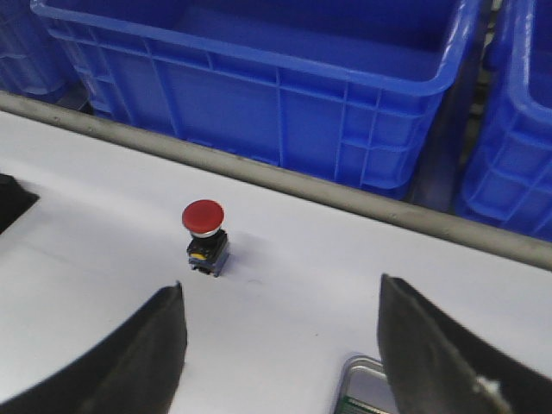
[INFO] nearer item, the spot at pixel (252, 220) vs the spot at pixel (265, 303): the spot at pixel (265, 303)
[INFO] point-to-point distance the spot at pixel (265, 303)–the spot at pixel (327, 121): 0.184 m
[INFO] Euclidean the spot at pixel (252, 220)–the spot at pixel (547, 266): 0.305 m
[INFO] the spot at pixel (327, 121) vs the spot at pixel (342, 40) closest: the spot at pixel (327, 121)
